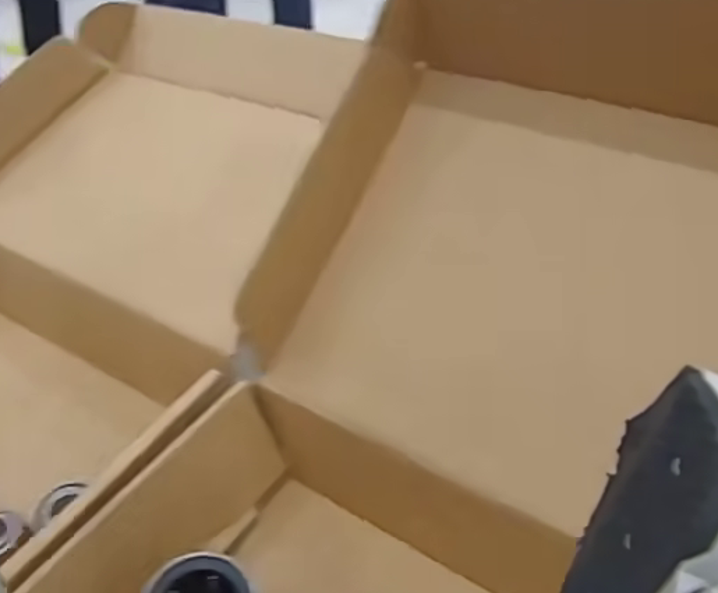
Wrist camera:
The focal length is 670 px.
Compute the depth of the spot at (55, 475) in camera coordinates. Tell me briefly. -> Somewhere near 39.0 centimetres.
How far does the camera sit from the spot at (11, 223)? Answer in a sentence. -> The spot at (11, 223) sits about 48.5 centimetres away.
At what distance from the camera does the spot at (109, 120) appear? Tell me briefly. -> Close to 55.0 centimetres.
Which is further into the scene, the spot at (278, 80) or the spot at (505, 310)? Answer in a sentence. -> The spot at (278, 80) lies farther out.
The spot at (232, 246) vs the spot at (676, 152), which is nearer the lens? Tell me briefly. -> The spot at (676, 152), I think.
